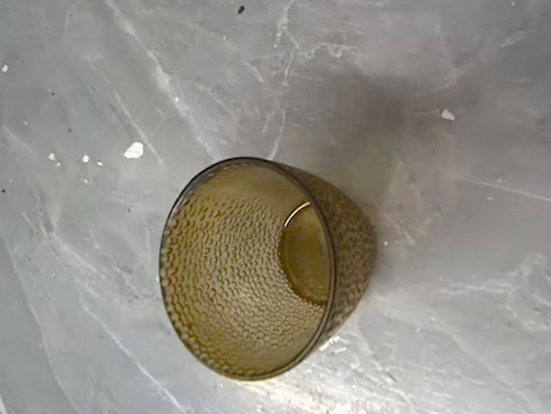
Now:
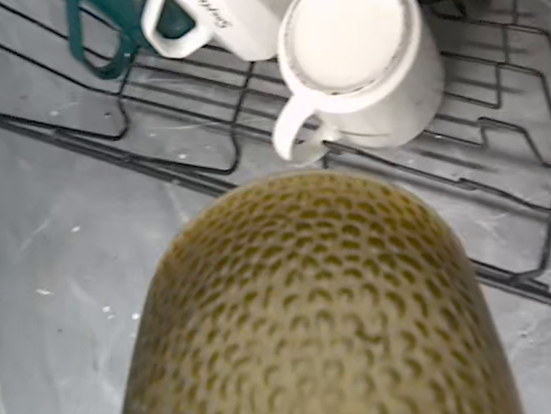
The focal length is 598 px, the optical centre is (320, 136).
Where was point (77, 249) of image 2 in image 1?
[10, 93]
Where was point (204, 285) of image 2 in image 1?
moved
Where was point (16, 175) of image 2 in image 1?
out of view
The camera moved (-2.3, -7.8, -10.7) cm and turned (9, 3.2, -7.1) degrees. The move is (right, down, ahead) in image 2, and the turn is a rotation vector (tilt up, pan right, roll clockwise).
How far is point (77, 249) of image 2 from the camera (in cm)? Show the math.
Match in image 1: (10, 93)
Lens distortion: small, but non-square pixels can throw off triangulation
Estimated depth ≈ 47.7 cm
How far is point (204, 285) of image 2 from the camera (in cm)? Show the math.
Match in image 1: it moved, so can't triangulate
Estimated depth ≈ 9.1 cm
